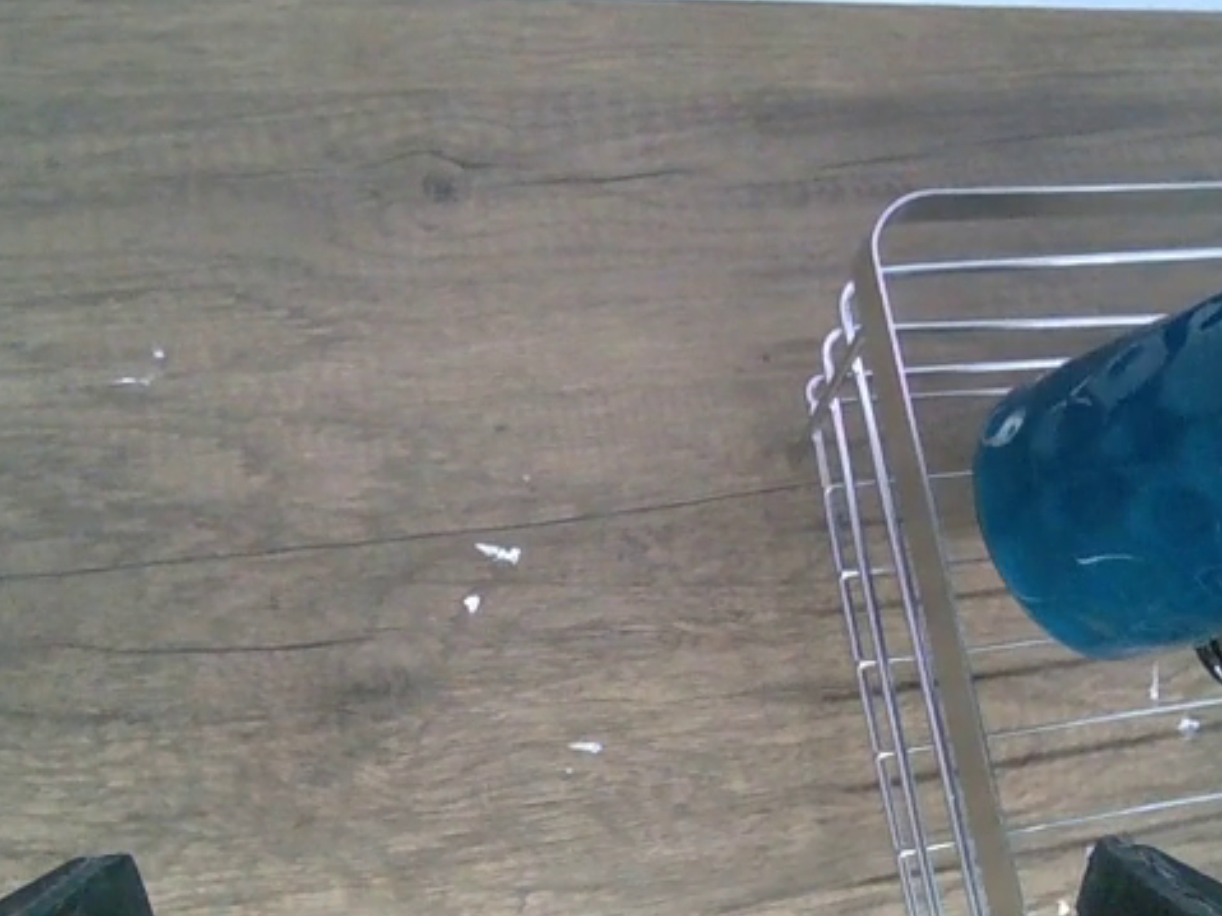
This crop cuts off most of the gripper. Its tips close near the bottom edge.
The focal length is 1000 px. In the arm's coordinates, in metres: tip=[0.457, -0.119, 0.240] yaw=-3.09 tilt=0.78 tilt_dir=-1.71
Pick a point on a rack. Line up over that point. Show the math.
Rack: pixel (1019, 748)
Going straight down, the gripper lands at: (479, 892)
Offset right in the image ≈ 0.189 m
Offset up in the image ≈ 0.046 m
Image right, in the arm's axes = (cos(yaw), sin(yaw)) = (cos(-3.09), sin(-3.09)) = (-0.999, -0.052)
Image up, in the arm's axes = (-sin(yaw), cos(yaw)) = (0.052, -0.999)
Move = offset right · image right + offset up · image up = 0.189 · (-0.999, -0.052) + 0.046 · (0.052, -0.999) = (-0.186, -0.056) m
Target = tip + move = (0.457, -0.119) + (-0.186, -0.056) = (0.271, -0.175) m
Length of the move = √((-0.186)² + (-0.056)²) = 0.194 m
Lined up before the move (within 0.02 m)? 0.194 ≥ 0.02, so no
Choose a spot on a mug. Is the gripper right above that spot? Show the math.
Mug: pixel (1200, 486)
Going straight down, the gripper lands at: (479, 892)
Offset right in the image ≈ 0.150 m
Offset up in the image ≈ 0.086 m
Image right, in the arm's axes = (cos(yaw), sin(yaw)) = (cos(-3.09), sin(-3.09)) = (-0.999, -0.052)
Image up, in the arm's axes = (-sin(yaw), cos(yaw)) = (0.052, -0.999)
Move = offset right · image right + offset up · image up = 0.150 · (-0.999, -0.052) + 0.086 · (0.052, -0.999) = (-0.145, -0.094) m
Target = tip + move = (0.457, -0.119) + (-0.145, -0.094) = (0.312, -0.213) m
Length of the move = √((-0.145)² + (-0.094)²) = 0.173 m
Lined up (within 0.02 m)? 0.173 ≥ 0.02, so no
